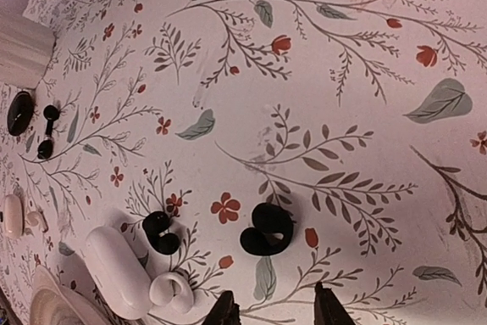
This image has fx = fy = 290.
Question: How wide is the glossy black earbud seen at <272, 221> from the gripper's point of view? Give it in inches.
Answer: ~0.7 in

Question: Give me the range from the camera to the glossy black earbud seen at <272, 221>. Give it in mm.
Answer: ~131 mm

